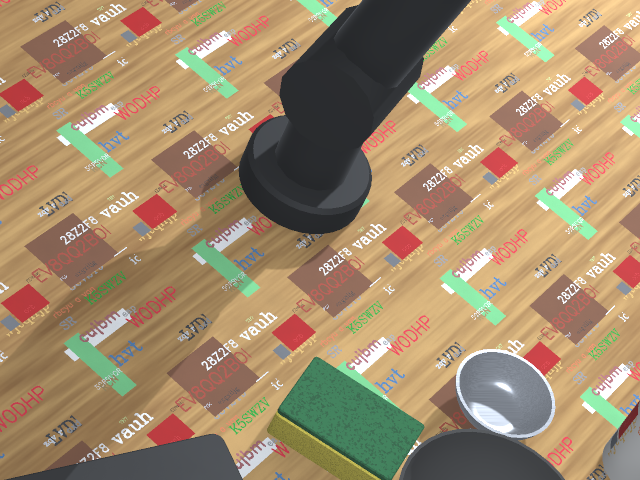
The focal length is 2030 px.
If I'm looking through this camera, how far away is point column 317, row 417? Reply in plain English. It's roughly 1.61 metres from the lens.
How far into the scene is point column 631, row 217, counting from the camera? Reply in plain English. 1.93 metres from the camera.
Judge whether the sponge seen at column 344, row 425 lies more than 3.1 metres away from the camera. No.
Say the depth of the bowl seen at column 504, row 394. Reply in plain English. About 1.73 metres.
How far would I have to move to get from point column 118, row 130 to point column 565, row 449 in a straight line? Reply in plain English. My estimate is 0.48 metres.
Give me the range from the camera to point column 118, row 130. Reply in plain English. Depth: 1.78 metres.
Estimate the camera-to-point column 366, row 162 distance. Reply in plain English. Point column 366, row 162 sits about 1.81 metres away.
